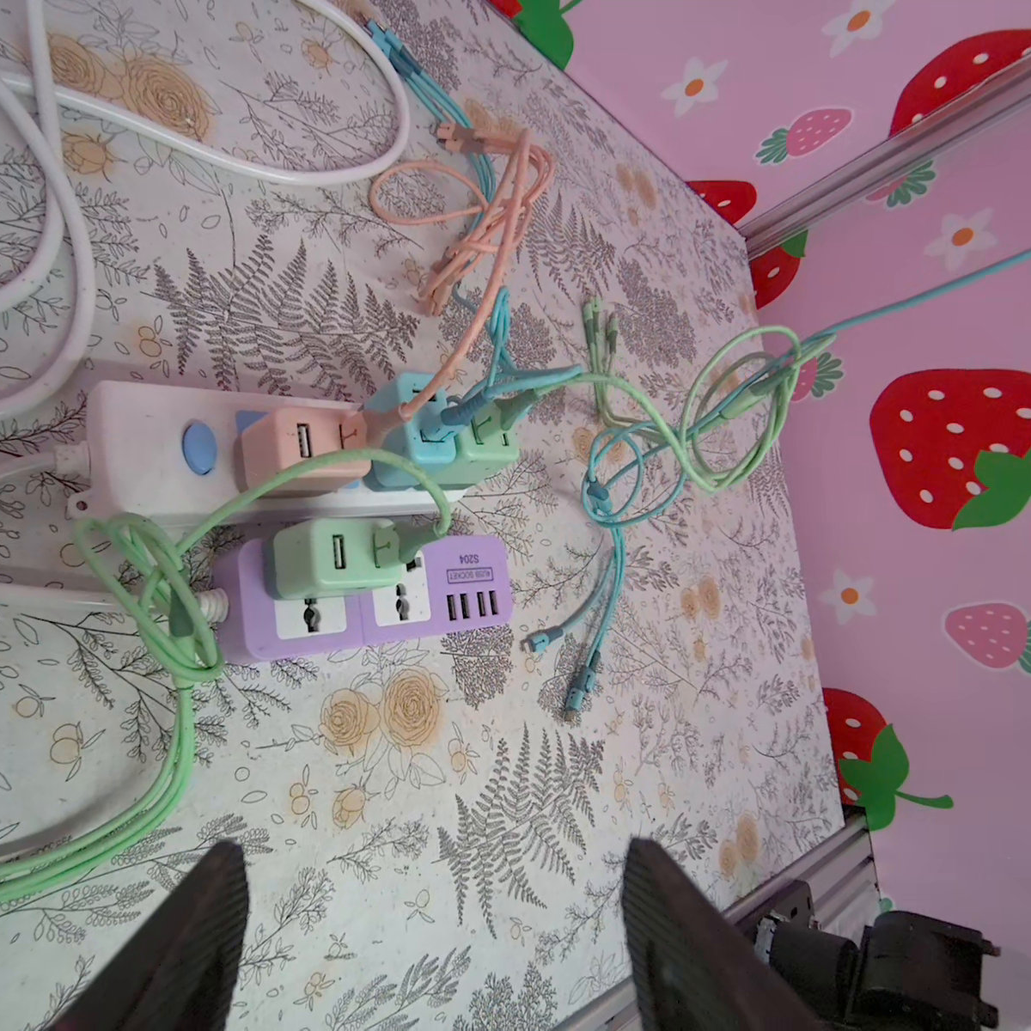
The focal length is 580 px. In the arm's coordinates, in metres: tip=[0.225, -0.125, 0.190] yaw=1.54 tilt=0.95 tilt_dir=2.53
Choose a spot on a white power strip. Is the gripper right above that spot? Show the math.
White power strip: at (139, 417)
Where the gripper would land: (170, 792)
Offset right in the image ≈ -0.029 m
Offset up in the image ≈ 0.130 m
Image right, in the arm's axes = (cos(yaw), sin(yaw)) = (cos(1.54), sin(1.54)) = (0.031, 1.000)
Image up, in the arm's axes = (-sin(yaw), cos(yaw)) = (-1.000, 0.031)
Move = offset right * image right + offset up * image up = -0.029 * (0.031, 1.000) + 0.130 * (-1.000, 0.031) = (-0.131, -0.025) m
New position = tip + move = (0.225, -0.125) + (-0.131, -0.025) = (0.094, -0.150) m
Distance to move = sqrt((-0.131)^2 + (-0.025)^2) = 0.133 m
Lined up (within 0.02 m)? 0.133 >= 0.02, so no
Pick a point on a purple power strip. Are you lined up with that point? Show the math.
Purple power strip: at (454, 592)
Where the gripper would land: (170, 792)
Offset right in the image ≈ 0.132 m
Offset up in the image ≈ 0.085 m
Image right, in the arm's axes = (cos(yaw), sin(yaw)) = (cos(1.54), sin(1.54)) = (0.031, 1.000)
Image up, in the arm's axes = (-sin(yaw), cos(yaw)) = (-1.000, 0.031)
Move = offset right * image right + offset up * image up = 0.132 * (0.031, 1.000) + 0.085 * (-1.000, 0.031) = (-0.081, 0.135) m
New position = tip + move = (0.225, -0.125) + (-0.081, 0.135) = (0.144, 0.010) m
Distance to move = sqrt((-0.081)^2 + 0.135^2) = 0.157 m
Lined up (within 0.02 m)? 0.157 >= 0.02, so no
